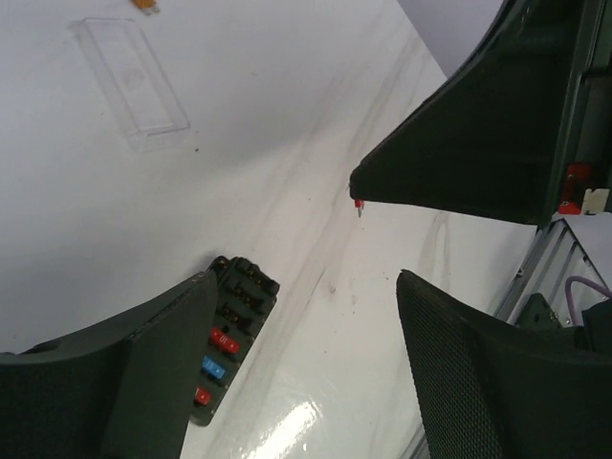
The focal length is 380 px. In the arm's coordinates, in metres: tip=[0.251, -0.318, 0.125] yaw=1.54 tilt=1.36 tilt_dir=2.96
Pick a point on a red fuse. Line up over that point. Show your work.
Red fuse: pixel (220, 338)
Going straight down, the gripper lands at: (194, 324)
Offset right in the picture: about 0.004 m
Offset up in the picture: about -0.014 m
Picture right, in the arm's axes = (cos(yaw), sin(yaw)) = (cos(1.54), sin(1.54)) = (0.031, 1.000)
Picture up, in the arm's axes = (-sin(yaw), cos(yaw)) = (-1.000, 0.031)
Move = offset right * picture right + offset up * picture up = 0.004 * (0.031, 1.000) + (-0.014) * (-1.000, 0.031) = (0.014, 0.004) m
Target = tip + move = (0.251, -0.318) + (0.014, 0.004) = (0.265, -0.314) m
Length of the move = sqrt(0.014^2 + 0.004^2) = 0.015 m
Already lined up (within 0.02 m)? 0.015 < 0.02, so yes
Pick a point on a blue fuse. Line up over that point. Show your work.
Blue fuse: pixel (211, 367)
Going straight down, the gripper lands at: (194, 324)
Offset right in the picture: about 0.001 m
Offset up in the picture: about -0.029 m
Picture right, in the arm's axes = (cos(yaw), sin(yaw)) = (cos(1.54), sin(1.54)) = (0.031, 1.000)
Picture up, in the arm's axes = (-sin(yaw), cos(yaw)) = (-1.000, 0.031)
Move = offset right * picture right + offset up * picture up = 0.001 * (0.031, 1.000) + (-0.029) * (-1.000, 0.031) = (0.029, 0.000) m
Target = tip + move = (0.251, -0.318) + (0.029, 0.000) = (0.280, -0.318) m
Length of the move = sqrt(0.029^2 + 0.000^2) = 0.029 m
Already lined up (within 0.02 m)? 0.029 >= 0.02, so no
